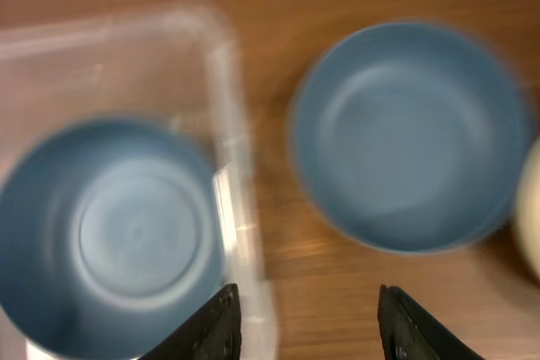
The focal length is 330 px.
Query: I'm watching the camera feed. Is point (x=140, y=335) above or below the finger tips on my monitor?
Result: below
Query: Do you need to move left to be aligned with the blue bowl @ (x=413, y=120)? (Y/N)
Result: N
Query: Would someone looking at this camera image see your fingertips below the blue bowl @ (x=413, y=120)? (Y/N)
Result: Y
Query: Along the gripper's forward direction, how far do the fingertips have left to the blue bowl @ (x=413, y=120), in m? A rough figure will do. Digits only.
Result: 0.26
